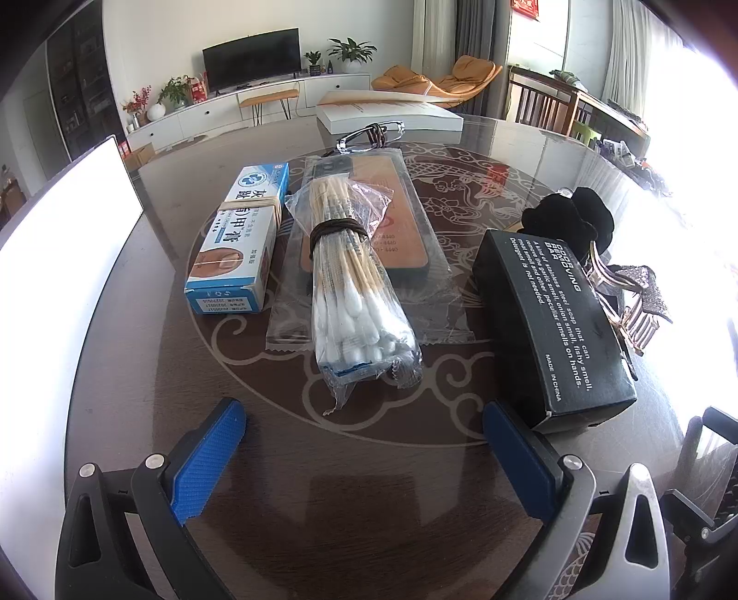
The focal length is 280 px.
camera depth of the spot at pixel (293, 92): 70.5in
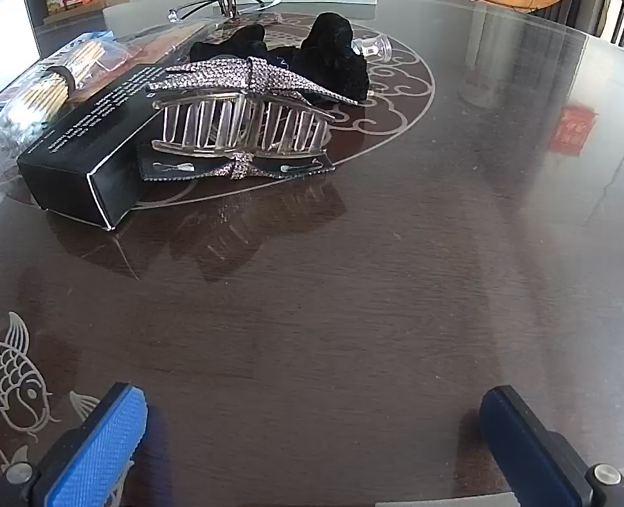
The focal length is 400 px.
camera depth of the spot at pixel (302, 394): 4.7in
